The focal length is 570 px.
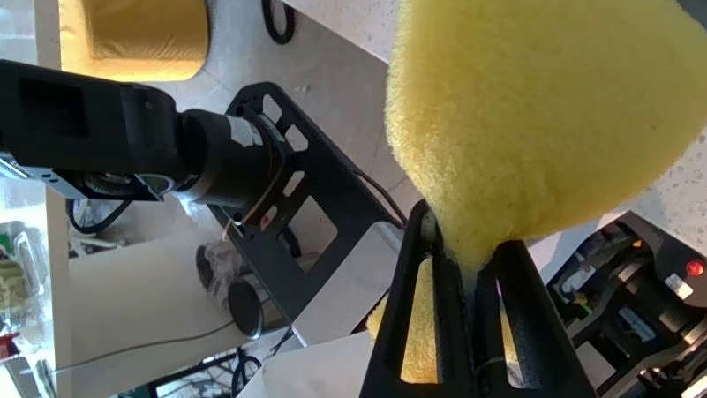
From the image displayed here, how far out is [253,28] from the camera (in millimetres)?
2144

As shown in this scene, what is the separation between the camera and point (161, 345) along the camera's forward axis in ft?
5.500

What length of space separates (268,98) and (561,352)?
1.953 feet

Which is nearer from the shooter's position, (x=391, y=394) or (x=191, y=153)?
(x=391, y=394)

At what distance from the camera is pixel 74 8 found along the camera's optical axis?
75.29 inches

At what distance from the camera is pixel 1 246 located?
159.8 centimetres

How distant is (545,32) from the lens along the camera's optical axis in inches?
3.46

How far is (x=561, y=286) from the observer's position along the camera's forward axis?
1071mm

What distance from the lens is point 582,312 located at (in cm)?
105.2

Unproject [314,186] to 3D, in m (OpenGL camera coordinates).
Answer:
(-0.037, 0.011, -0.565)

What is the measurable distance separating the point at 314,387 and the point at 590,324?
2.710 feet

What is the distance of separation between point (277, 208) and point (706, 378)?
0.816 meters

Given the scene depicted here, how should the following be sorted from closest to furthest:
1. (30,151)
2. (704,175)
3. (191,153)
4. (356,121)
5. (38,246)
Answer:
(704,175)
(30,151)
(191,153)
(38,246)
(356,121)

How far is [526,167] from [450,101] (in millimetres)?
16

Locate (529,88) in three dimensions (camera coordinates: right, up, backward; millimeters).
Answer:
(28, 17, -89)

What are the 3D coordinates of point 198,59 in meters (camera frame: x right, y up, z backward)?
(-0.597, 0.536, -2.329)

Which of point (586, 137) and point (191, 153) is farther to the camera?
point (191, 153)

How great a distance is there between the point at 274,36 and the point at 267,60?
0.314 ft

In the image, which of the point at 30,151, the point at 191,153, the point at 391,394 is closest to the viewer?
the point at 391,394

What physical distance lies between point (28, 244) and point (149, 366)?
0.466m

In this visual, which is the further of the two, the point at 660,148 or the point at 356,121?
the point at 356,121

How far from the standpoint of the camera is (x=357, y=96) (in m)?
1.811

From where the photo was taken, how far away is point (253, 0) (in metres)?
2.119
